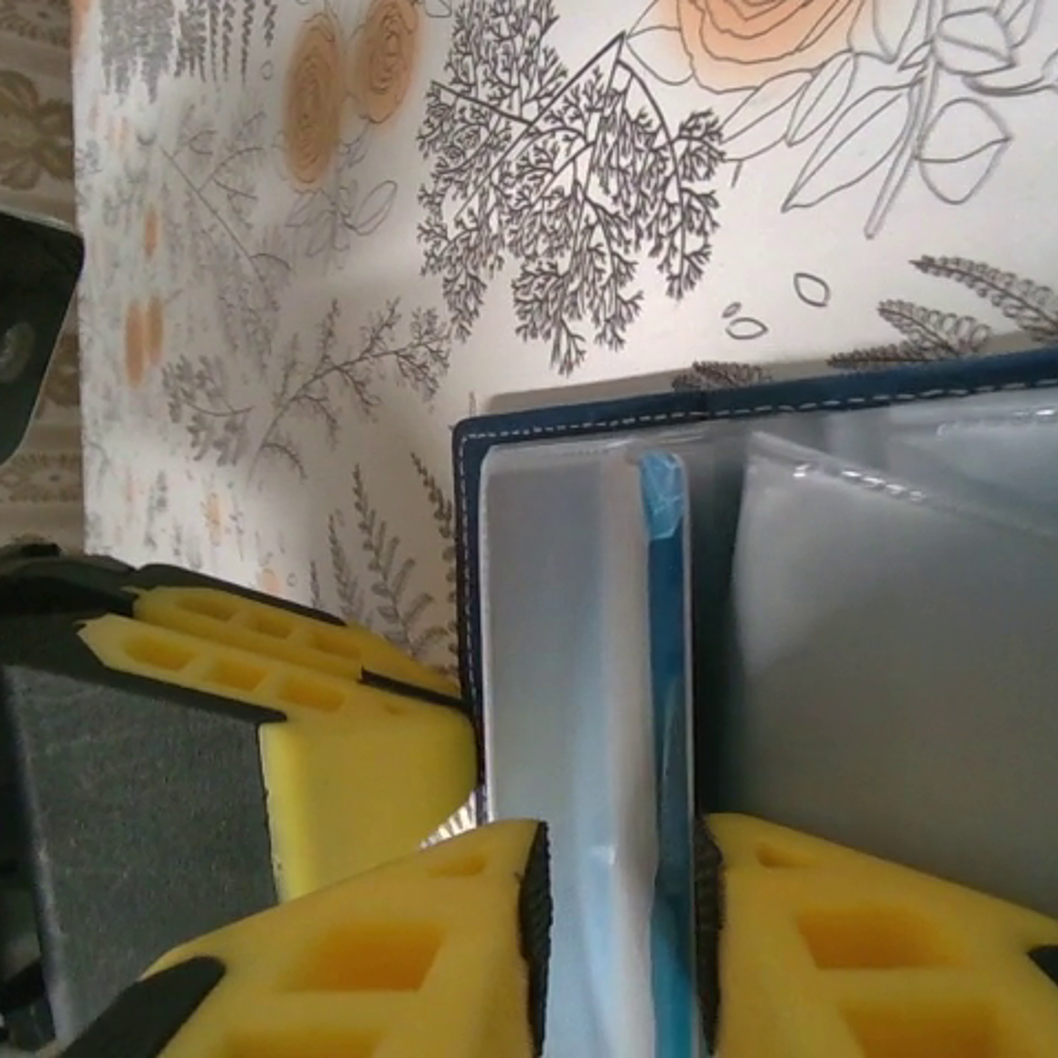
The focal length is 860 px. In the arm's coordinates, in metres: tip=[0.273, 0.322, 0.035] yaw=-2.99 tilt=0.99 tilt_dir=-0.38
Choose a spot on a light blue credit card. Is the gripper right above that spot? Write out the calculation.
Light blue credit card: at (666, 706)
Spot straight below the gripper: (683, 837)
Gap right in the image ≈ -0.003 m
Gap up in the image ≈ 0.015 m
Image right, in the arm's axes = (cos(yaw), sin(yaw)) = (cos(-2.99), sin(-2.99)) = (-0.989, -0.151)
Image up, in the arm's axes = (-sin(yaw), cos(yaw)) = (0.151, -0.989)
Move = gap right × image right + gap up × image up = -0.003 × (-0.989, -0.151) + 0.015 × (0.151, -0.989) = (0.005, -0.014) m
New position = tip + move = (0.273, 0.322) + (0.005, -0.014) = (0.278, 0.308) m
Length of the move = √(0.005² + (-0.014)²) = 0.015 m
Lined up (within 0.02 m)? 0.015 < 0.02, so yes
